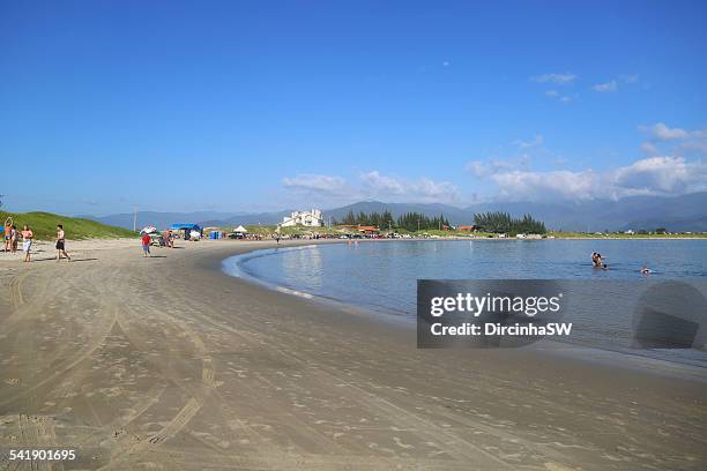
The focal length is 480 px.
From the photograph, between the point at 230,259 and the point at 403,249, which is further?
the point at 403,249

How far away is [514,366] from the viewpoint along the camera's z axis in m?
7.97

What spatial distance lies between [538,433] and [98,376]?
5.52 metres

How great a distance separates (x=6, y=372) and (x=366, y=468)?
546 cm

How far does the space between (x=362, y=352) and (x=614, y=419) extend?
14.3 ft

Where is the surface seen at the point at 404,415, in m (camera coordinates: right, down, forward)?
(0.57, 2.00, 5.29)

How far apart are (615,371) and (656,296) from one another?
50.7 ft

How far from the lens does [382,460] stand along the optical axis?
13.6 feet

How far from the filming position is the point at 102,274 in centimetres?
2111

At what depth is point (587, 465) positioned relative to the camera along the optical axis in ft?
13.6

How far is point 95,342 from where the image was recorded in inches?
332

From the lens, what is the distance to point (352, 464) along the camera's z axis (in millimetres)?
4051

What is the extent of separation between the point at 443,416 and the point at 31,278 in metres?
18.1

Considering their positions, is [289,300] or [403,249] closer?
[289,300]

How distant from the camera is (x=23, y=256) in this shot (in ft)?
92.6

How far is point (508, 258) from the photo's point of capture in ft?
189

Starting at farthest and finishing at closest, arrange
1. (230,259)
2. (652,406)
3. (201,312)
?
(230,259)
(201,312)
(652,406)

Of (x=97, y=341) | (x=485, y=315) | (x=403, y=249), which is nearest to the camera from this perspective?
(x=97, y=341)

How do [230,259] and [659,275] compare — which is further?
[230,259]

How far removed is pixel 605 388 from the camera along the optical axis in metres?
6.73

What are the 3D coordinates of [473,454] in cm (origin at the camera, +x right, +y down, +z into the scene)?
(108, 198, 430)

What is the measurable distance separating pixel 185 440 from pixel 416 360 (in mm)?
4619

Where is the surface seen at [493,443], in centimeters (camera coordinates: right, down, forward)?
(134, 199, 455)
